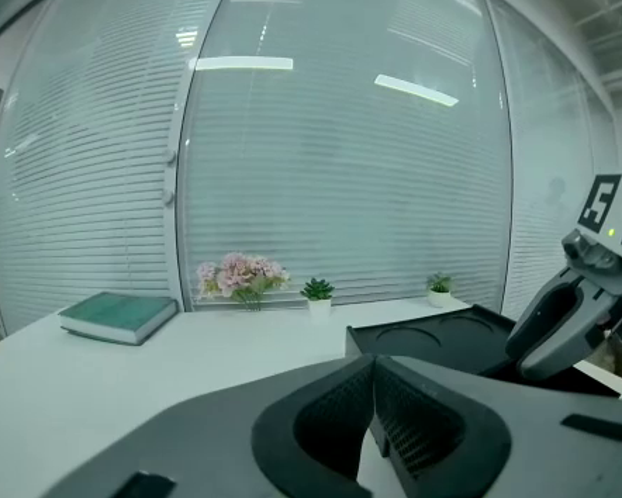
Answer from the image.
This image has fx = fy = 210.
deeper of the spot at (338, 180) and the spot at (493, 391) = spot at (338, 180)
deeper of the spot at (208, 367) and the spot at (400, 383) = spot at (208, 367)
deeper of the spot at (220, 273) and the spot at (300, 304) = spot at (300, 304)
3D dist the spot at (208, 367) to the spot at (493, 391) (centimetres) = 37.6
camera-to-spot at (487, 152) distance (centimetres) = 53.7
